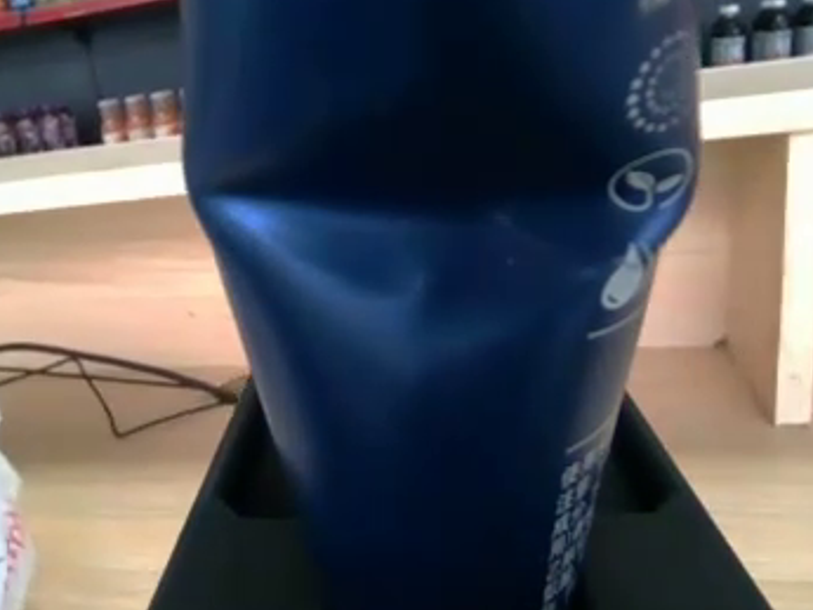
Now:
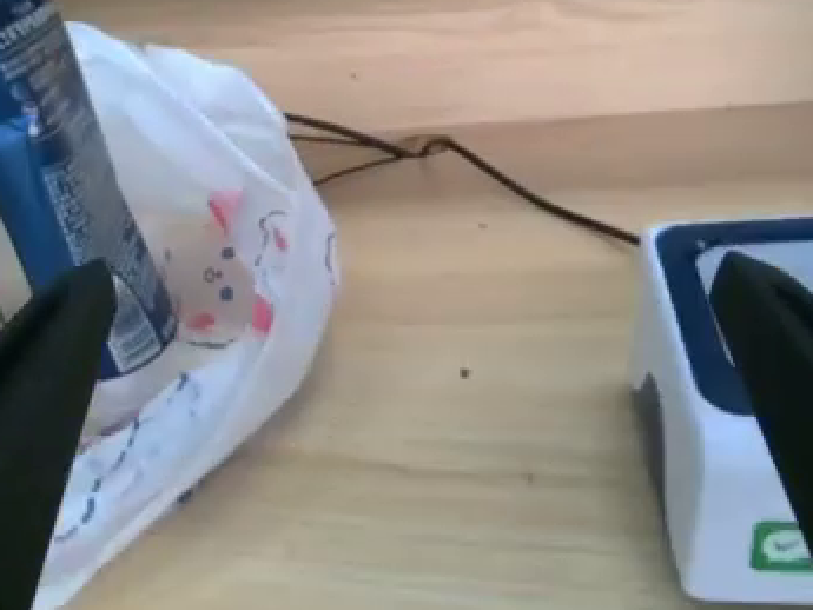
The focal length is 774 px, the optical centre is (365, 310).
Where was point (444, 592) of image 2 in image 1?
out of view
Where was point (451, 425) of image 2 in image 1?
out of view
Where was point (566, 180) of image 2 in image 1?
hidden
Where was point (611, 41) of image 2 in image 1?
hidden
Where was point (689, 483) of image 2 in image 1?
out of view
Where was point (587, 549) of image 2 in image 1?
out of view
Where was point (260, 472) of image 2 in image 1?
out of view
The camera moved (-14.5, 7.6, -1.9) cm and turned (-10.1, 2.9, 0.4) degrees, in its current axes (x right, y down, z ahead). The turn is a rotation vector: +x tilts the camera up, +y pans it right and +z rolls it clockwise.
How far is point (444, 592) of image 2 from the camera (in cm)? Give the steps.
In image 1: out of view, so can't triangulate
Depth by eye: about 21.8 cm
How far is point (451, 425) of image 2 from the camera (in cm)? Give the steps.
In image 1: out of view, so can't triangulate
Depth by eye: about 27.4 cm
